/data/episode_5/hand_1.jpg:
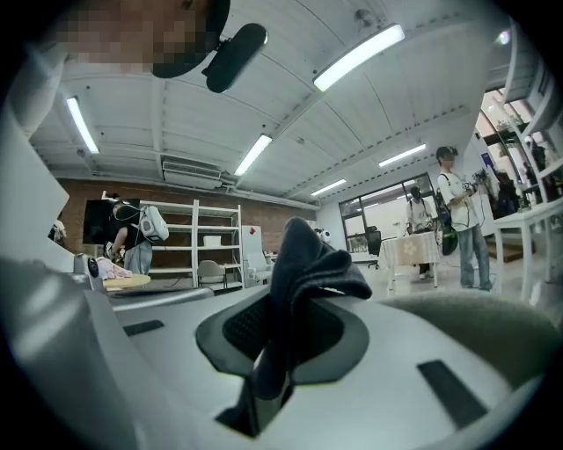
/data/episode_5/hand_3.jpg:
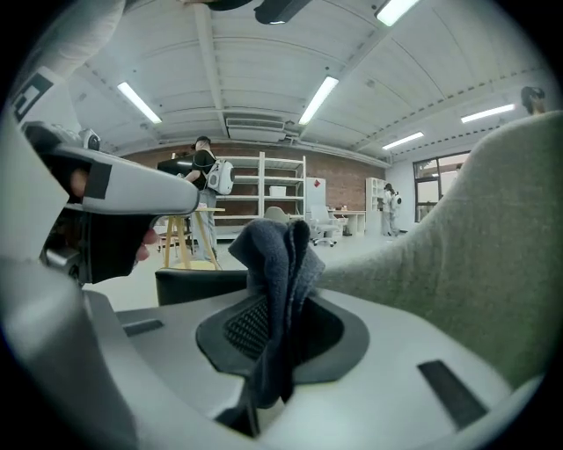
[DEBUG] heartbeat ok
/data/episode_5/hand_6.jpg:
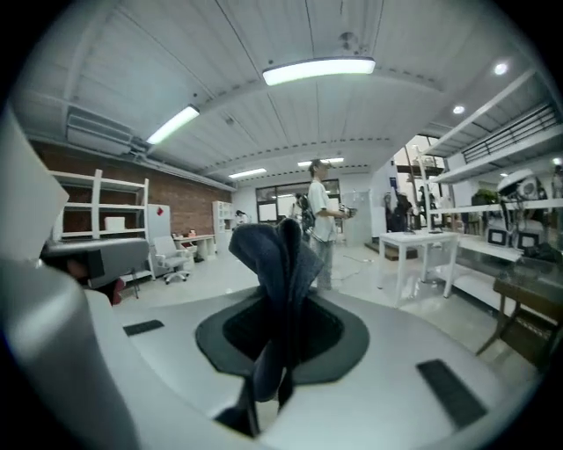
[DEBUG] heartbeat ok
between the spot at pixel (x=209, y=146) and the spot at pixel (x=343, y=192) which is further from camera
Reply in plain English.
That's the spot at pixel (x=343, y=192).
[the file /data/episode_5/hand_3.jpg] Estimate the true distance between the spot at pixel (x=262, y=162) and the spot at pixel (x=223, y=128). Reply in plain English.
Close to 4.4 feet.
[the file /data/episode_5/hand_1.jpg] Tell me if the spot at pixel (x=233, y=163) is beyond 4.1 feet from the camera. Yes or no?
yes
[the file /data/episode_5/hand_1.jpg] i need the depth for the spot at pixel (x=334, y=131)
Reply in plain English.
It's about 7.1 feet away.
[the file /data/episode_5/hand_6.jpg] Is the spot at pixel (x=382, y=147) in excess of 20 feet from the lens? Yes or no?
no
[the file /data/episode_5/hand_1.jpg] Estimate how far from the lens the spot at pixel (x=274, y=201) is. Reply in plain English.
Somewhere near 14.1 feet.
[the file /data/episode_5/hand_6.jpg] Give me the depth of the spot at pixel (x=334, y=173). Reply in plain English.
Roughly 15.2 feet from the viewpoint.
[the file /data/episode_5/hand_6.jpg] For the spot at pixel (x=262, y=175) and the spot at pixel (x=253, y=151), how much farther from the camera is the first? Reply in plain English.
I'd say 5.5 feet.
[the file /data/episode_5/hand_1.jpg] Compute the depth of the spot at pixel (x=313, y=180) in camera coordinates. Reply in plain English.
I'd say 12.8 feet.
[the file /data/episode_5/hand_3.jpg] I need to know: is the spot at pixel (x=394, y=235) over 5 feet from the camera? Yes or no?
yes
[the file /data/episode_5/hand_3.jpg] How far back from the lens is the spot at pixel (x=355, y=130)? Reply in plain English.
9.4 feet or so.
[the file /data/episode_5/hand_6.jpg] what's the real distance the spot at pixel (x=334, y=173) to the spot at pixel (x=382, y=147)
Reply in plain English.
About 6.7 feet apart.
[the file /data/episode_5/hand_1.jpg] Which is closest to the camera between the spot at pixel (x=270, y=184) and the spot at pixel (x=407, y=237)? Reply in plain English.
the spot at pixel (x=407, y=237)
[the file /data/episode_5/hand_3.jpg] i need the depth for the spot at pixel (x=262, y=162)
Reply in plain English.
That's 8.8 feet.
